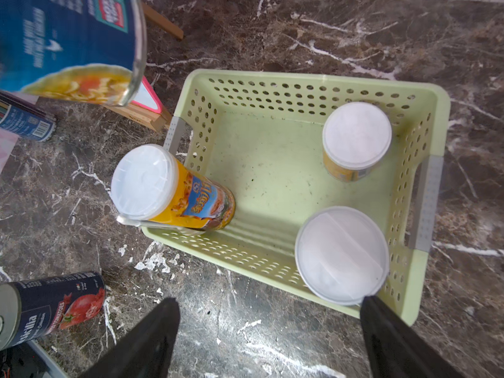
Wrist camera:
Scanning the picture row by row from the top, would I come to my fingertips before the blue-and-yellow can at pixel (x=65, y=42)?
no
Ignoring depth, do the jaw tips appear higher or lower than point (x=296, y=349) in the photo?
higher
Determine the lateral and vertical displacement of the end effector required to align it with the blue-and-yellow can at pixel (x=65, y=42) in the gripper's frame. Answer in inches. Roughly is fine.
left: 4 inches and up: 4 inches
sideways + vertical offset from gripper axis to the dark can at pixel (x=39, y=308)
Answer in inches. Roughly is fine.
left: 12 inches and down: 6 inches
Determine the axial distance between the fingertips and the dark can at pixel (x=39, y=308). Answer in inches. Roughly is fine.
4 inches
